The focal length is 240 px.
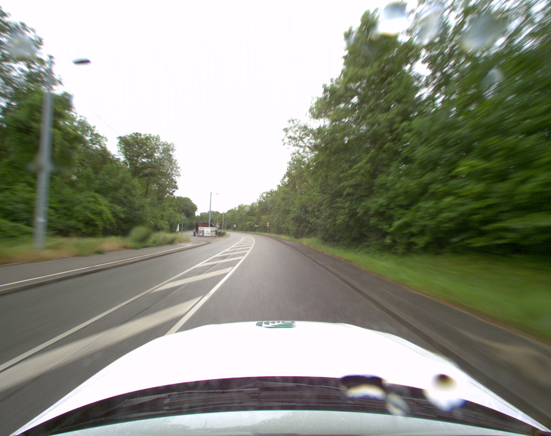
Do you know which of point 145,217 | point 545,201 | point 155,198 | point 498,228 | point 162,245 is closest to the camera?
point 545,201

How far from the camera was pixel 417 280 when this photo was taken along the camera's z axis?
600cm

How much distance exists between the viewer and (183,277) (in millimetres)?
7841

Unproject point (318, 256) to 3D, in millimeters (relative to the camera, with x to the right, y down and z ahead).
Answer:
(2352, 2100, 13239)

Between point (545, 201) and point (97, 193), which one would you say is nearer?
point (545, 201)

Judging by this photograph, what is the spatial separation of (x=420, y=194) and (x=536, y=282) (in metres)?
6.60

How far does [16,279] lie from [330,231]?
57.3 ft

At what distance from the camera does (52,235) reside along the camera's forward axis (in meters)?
12.2

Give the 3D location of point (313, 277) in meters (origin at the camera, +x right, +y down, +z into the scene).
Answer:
(1.25, 1.91, 7.81)

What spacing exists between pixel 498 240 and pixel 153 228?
39.9 m

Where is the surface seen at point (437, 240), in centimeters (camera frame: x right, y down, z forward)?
(683, 93, 1024)

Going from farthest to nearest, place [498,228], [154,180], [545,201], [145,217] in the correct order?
[154,180] → [145,217] → [498,228] → [545,201]

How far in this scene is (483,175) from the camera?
799 centimetres

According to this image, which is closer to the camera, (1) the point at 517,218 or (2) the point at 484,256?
(1) the point at 517,218

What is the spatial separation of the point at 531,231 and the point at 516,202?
2.84ft

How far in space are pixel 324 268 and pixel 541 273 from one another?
584 centimetres

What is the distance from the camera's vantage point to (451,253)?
31.2 feet

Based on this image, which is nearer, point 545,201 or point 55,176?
point 545,201

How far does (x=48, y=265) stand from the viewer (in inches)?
366

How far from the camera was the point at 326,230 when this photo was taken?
21.4 metres

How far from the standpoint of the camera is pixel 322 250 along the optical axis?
52.7 ft

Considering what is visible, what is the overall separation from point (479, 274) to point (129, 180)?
2692cm

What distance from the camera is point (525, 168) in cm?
660
